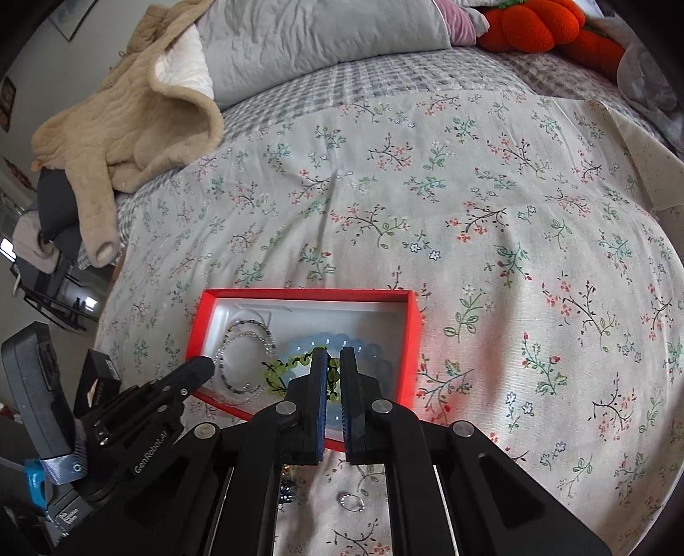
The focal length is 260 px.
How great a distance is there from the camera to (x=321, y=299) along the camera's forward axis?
174 mm

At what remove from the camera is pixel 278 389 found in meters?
0.167

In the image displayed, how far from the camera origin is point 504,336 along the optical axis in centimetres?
15.6

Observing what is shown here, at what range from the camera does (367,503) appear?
141 millimetres

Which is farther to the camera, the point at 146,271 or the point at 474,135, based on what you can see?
the point at 146,271

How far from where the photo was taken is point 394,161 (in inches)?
11.42

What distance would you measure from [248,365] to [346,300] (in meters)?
0.096

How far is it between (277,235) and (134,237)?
504 mm

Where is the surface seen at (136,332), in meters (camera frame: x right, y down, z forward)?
(-0.308, 0.067, 0.320)

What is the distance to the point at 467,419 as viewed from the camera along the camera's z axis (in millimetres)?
142

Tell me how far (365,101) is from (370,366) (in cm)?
34.0

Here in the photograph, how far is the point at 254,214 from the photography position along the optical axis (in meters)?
0.349

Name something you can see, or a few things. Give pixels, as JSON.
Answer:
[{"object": "silver ring", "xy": [351, 501]}, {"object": "red box", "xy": [417, 324]}, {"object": "beige jacket", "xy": [124, 111]}, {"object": "pale blue chunky bead bracelet", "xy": [372, 349]}, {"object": "green bead bracelet", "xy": [281, 367]}]

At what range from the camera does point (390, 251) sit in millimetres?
220

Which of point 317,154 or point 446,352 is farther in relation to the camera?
point 317,154

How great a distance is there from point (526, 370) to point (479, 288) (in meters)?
0.073

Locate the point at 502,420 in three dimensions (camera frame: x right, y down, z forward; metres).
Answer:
(0.112, 0.088, 0.133)

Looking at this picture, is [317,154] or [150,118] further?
[150,118]
